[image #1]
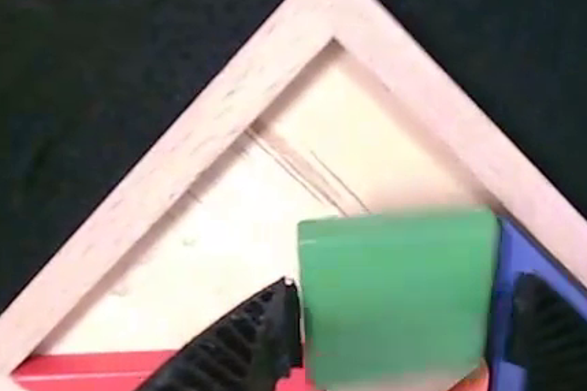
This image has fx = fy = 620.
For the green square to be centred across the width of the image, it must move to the left.
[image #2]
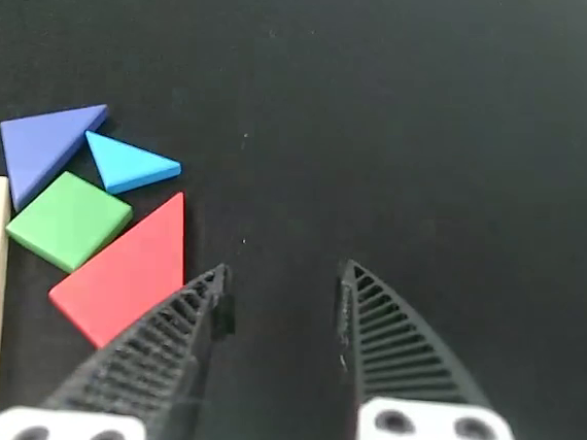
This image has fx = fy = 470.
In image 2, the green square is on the left.
